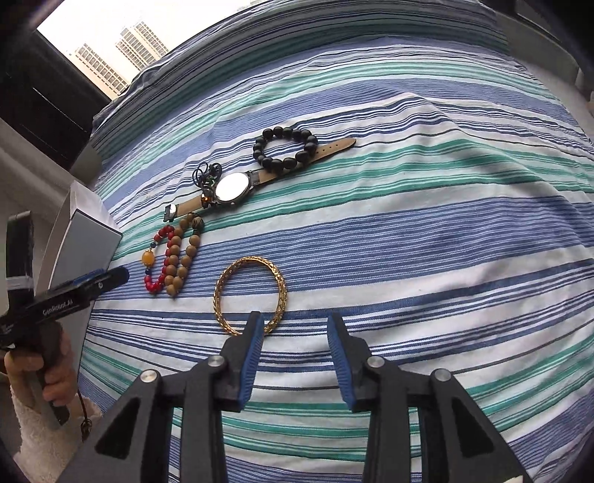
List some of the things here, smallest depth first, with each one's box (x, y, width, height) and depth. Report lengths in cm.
- gold bangle: [213, 256, 74, 79]; 16.4 cm
- black bead bracelet: [253, 126, 65, 47]; 19.4 cm
- wristwatch: [163, 138, 193, 84]; 21.4 cm

